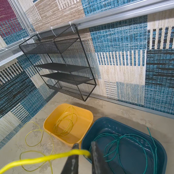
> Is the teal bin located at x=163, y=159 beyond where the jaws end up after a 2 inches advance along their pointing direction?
yes
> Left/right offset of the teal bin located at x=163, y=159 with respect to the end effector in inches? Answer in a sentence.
To be in line with the teal bin located at x=163, y=159, the fingertips should slide 8 inches to the right.
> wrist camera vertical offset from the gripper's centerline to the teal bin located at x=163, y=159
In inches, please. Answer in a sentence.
The up/down move of the end effector in its own frame that lines it up with the teal bin located at x=163, y=159 is 8 inches down.
